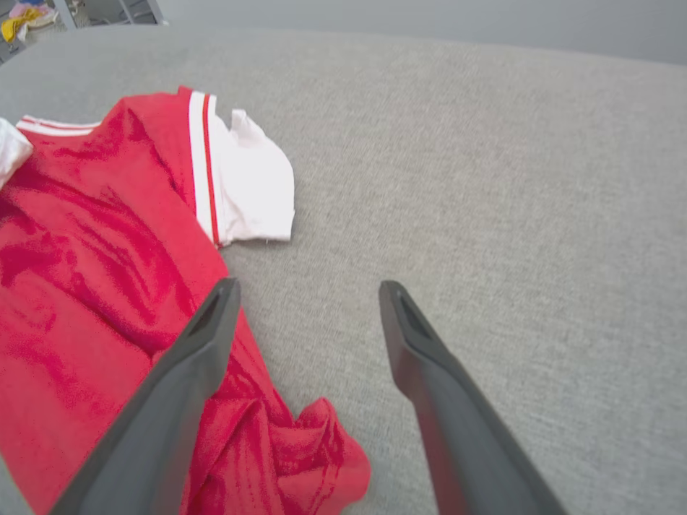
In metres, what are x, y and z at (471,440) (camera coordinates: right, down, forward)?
(0.022, 0.032, 0.065)

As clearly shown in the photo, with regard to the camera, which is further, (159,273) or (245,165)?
(245,165)

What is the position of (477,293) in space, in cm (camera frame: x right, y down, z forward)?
(7.0, 1.9, 19.6)

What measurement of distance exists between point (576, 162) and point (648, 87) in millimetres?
118

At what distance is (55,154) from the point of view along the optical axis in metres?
0.261

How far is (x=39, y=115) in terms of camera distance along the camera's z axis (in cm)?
33.4

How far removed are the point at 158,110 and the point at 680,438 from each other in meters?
0.335

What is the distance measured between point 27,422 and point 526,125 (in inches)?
13.53

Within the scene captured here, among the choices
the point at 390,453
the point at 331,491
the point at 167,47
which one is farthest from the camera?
the point at 167,47

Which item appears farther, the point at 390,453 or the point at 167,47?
the point at 167,47

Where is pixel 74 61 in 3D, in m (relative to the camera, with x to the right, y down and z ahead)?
(-0.344, -0.254, 0.403)

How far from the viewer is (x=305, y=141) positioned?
0.880 ft

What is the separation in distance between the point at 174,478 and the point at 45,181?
0.959 feet

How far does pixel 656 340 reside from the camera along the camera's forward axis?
0.591 feet

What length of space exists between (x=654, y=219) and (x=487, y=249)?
96mm

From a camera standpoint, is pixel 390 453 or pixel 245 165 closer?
pixel 390 453

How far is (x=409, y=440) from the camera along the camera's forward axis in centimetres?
16.4

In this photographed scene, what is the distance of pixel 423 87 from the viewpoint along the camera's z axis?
0.982ft

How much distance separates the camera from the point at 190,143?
22.8 centimetres

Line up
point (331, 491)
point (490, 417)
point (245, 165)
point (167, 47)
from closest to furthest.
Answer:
1. point (490, 417)
2. point (331, 491)
3. point (245, 165)
4. point (167, 47)

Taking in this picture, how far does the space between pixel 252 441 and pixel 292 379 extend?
44mm

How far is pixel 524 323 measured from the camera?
187 mm

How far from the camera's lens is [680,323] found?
0.184 metres
